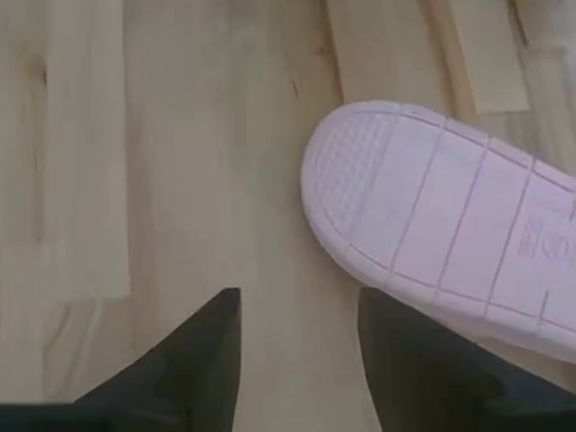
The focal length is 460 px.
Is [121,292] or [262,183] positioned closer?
[121,292]

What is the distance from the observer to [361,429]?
25.1 centimetres

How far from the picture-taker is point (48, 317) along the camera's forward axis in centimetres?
23.7

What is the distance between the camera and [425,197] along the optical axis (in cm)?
24.1

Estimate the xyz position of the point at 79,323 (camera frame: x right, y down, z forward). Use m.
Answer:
(-0.112, 0.058, 0.239)

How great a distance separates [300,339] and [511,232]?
12.3 centimetres

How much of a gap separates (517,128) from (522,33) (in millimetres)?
79

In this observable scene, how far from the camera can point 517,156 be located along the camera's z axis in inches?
9.68

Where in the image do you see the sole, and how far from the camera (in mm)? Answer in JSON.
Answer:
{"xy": [493, 235], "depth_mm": 235}

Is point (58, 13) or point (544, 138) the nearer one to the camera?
point (58, 13)

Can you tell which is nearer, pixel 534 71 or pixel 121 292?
pixel 121 292

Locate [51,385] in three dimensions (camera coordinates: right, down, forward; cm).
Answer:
(-12.3, 8.8, 22.9)

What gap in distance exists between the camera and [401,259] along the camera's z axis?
0.233 m

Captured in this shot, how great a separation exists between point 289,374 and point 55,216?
158mm

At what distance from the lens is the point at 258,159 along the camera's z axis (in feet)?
0.931

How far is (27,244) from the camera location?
0.246m

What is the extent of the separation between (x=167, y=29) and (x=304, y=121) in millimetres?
108

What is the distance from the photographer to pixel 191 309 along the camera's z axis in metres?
0.252
